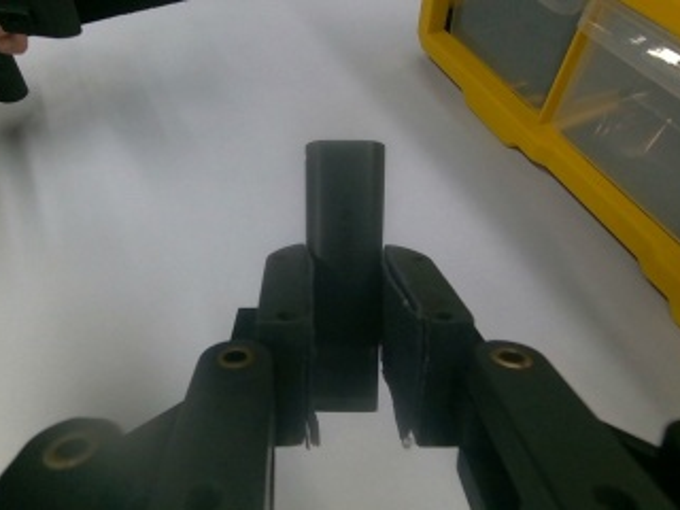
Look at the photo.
**Question:** How far is the surface at x=557, y=26 from where the picture was taken? Answer in a sentence.
**Answer:** The surface at x=557, y=26 sits 0.266 meters from the camera.

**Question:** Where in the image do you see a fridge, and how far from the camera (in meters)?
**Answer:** I can't tell, because I don't see any fridge.

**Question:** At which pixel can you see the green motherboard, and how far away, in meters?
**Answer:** No green motherboard in view, so I can't say.

**Question:** Where in the image can you see the black block?
**Answer:** x=343, y=228

